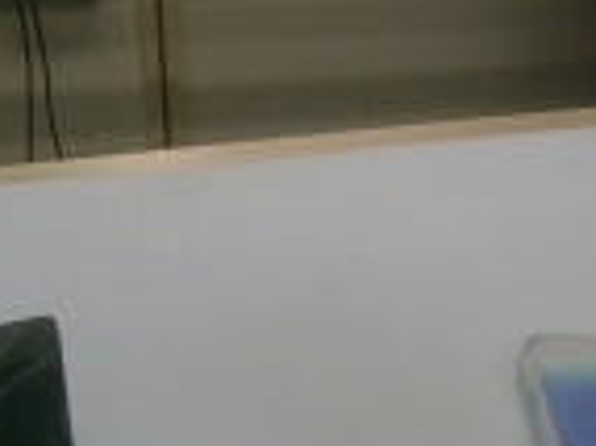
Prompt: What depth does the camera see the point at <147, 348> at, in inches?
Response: 12 in

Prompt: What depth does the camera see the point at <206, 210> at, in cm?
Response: 41 cm

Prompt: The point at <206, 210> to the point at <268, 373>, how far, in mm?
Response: 135 mm

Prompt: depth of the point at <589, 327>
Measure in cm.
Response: 32 cm

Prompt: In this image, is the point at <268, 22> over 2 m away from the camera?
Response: no

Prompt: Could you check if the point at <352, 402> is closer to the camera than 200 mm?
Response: no

